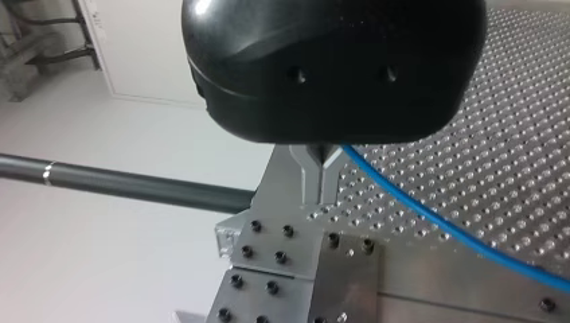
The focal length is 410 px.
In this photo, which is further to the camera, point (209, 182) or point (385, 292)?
point (209, 182)

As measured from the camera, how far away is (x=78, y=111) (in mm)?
1722

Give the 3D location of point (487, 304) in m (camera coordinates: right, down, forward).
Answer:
(0.154, 0.102, 0.320)

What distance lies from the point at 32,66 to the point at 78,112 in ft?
1.414

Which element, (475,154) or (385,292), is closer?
(385,292)

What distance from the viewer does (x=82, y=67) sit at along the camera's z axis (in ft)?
6.521

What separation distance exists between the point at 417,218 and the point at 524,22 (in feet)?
1.813

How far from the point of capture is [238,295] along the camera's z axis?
326 mm

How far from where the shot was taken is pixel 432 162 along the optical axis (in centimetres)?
44.9

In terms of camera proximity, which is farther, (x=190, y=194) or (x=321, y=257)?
(x=190, y=194)

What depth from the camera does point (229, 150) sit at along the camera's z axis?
1.527 m

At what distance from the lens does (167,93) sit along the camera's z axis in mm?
1720

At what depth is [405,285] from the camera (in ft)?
1.095

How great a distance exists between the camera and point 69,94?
1.813 metres

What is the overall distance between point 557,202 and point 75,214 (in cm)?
135.0

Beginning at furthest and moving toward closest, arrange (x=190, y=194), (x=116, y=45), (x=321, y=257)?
(x=116, y=45) > (x=190, y=194) > (x=321, y=257)

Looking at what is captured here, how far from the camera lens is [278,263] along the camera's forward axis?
1.145ft

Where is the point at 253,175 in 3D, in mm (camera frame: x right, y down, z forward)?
(-126, 5, 1419)

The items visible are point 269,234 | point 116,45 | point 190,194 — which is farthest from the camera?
point 116,45

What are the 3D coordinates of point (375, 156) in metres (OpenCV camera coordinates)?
(0.096, -0.020, 0.457)

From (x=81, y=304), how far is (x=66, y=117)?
89.7 centimetres

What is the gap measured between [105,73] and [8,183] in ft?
1.884

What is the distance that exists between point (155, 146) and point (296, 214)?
1271 millimetres
